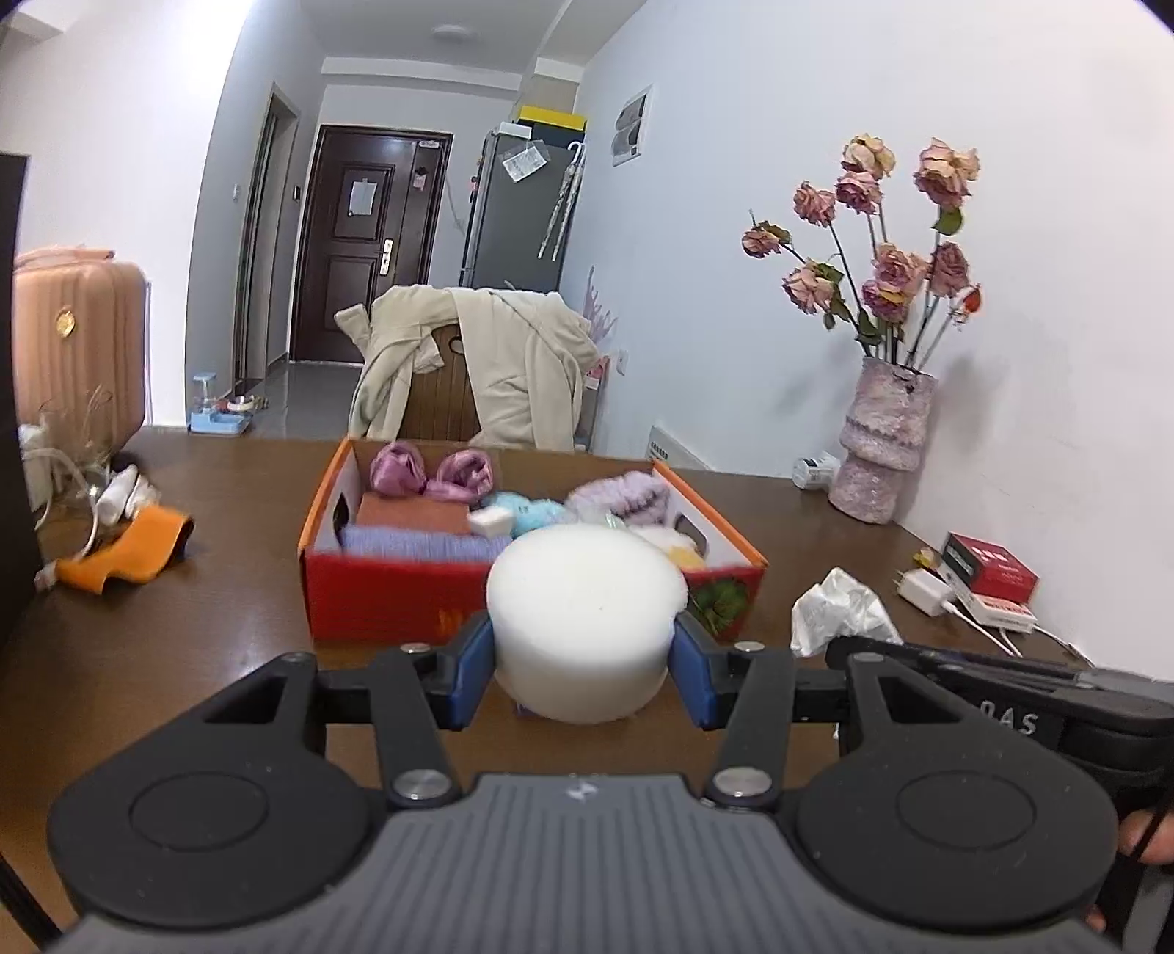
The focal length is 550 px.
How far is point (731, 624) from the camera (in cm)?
40.9
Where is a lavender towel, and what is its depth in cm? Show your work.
Pixel: (637, 498)
Edge pixels: (567, 498), (668, 498)
Size in the image = 668 − 567 = 101 px
Physical size ≈ 10.1 cm
Distance from the camera = focal length × physical size ÷ size in the image = 550 × 10.1 ÷ 101 = 55.0 cm
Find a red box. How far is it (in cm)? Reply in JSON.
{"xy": [988, 568], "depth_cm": 50.2}
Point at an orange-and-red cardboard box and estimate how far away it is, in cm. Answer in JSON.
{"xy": [356, 597], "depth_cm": 31.4}
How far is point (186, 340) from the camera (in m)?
2.135
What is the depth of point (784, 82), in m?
1.024
